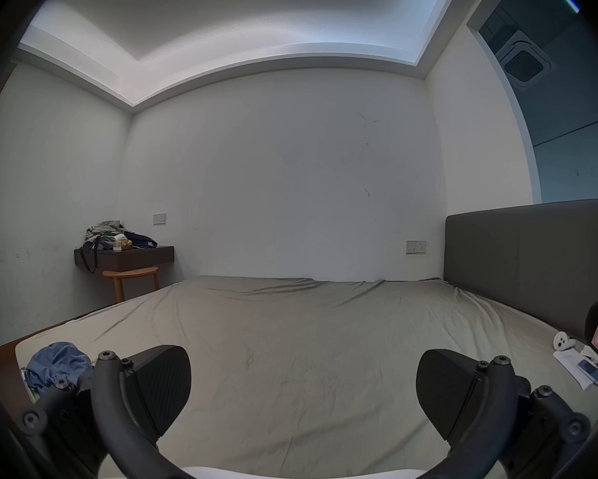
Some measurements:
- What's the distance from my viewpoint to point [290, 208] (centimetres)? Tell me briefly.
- The range from the camera to point [290, 208] is 147.5 cm.
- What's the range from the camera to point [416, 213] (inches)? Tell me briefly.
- From the lens, point [416, 213] is about 53.7 in away.
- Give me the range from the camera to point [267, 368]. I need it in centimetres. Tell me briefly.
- The camera is separated from point [267, 368] by 45.0 cm.
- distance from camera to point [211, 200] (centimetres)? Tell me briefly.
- The camera is separated from point [211, 200] by 154.8 cm.
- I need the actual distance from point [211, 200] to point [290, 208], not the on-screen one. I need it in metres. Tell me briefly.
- The Euclidean distance from point [211, 200] to point [290, 208] measures 0.664 m.
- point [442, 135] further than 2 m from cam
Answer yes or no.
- No
